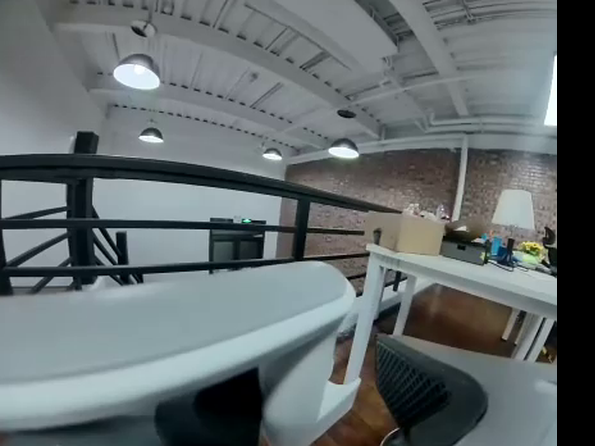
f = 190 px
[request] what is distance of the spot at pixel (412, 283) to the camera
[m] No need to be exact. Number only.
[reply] 1.0
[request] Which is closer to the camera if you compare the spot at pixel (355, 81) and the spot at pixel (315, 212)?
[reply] spot at pixel (355, 81)
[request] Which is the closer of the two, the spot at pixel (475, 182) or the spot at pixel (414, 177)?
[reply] spot at pixel (475, 182)
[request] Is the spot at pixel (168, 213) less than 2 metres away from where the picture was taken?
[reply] no
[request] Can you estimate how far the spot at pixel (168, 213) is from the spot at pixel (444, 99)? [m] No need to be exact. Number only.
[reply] 6.5
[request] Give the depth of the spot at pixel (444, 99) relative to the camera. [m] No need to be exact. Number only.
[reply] 2.1
